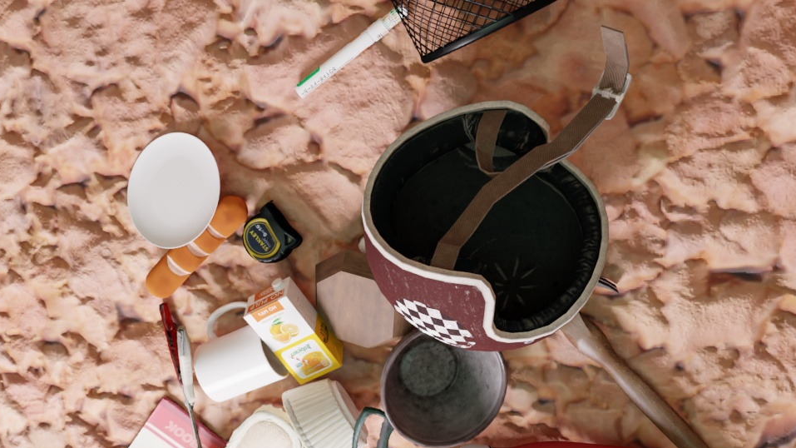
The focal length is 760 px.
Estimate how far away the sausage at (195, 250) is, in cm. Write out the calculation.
Edge pixels: (149, 292), (244, 200)
True size ≈ 15.7 cm
Size in the image = √((244 - 149)² + (292 - 200)²) = 132 px
Depth = focal length · true size / size in the image = 760 · 15.7 / 132 = 90.4 cm
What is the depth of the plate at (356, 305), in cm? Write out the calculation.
Edge pixels: (328, 257), (383, 345)
True size ≈ 11.8 cm
Size in the image = √((383 - 328)² + (345 - 257)²) = 104 px
Depth = focal length · true size / size in the image = 760 · 11.8 / 104 = 86.2 cm
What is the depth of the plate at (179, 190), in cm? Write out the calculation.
Edge pixels: (173, 132), (173, 248)
True size ≈ 13.6 cm
Size in the image = 248 - 132 = 116 px
Depth = focal length · true size / size in the image = 760 · 13.6 / 116 = 89.1 cm
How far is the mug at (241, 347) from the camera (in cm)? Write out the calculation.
Edge pixels: (215, 310), (261, 387)
True size ≈ 10.8 cm
Size in the image = √((261 - 215)² + (387 - 310)²) = 90 px
Depth = focal length · true size / size in the image = 760 · 10.8 / 90 = 91.2 cm
